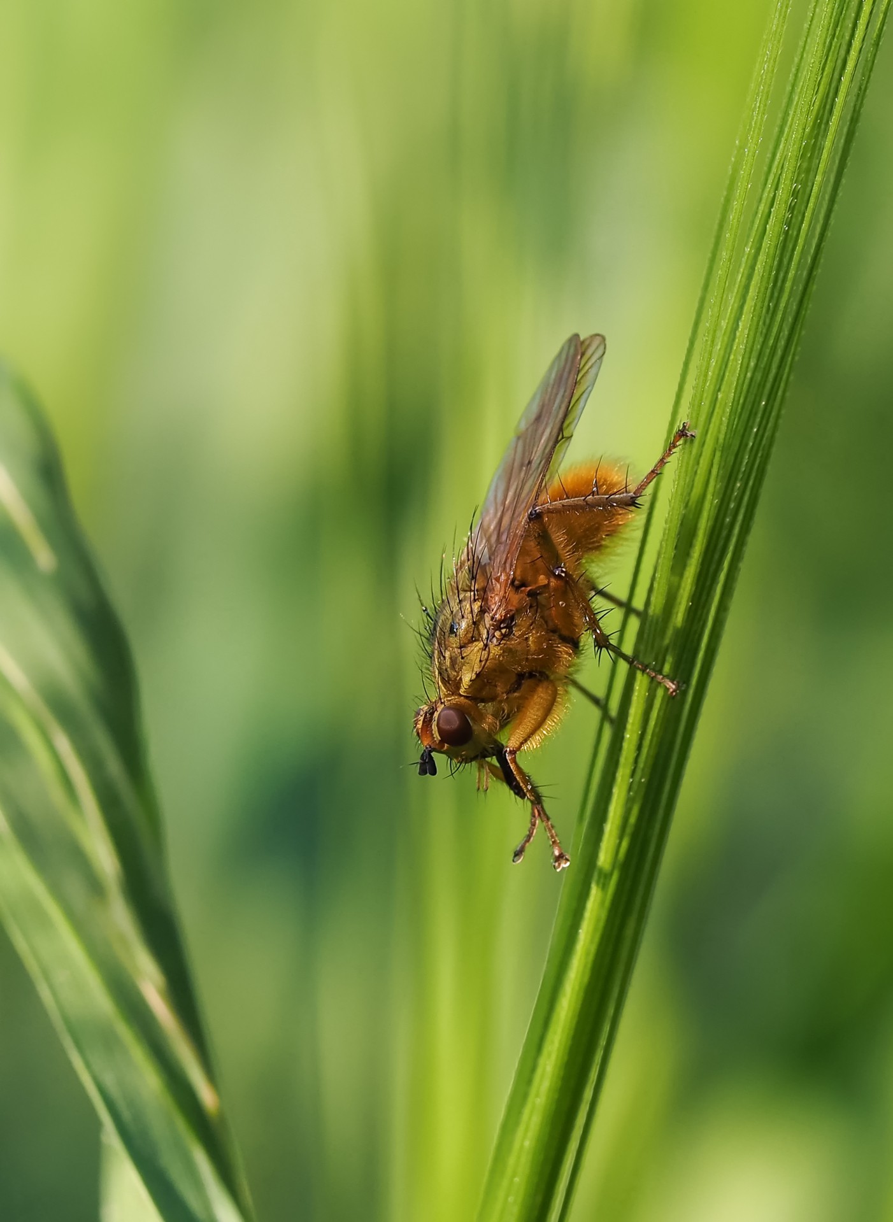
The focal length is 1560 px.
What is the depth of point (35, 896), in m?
0.031
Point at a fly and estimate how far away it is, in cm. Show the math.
Location: (528, 591)
Endpoints: (513, 859), (594, 335)
Size in the image = sqrt((594 - 513)^2 + (859 - 335)^2) = 530 px
Physical size ≈ 1.3 cm
Distance = focal length * physical size / size in the image = 1560 * 1.3 / 530 = 3.8 cm
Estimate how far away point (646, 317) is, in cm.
4.1
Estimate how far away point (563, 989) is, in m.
0.028
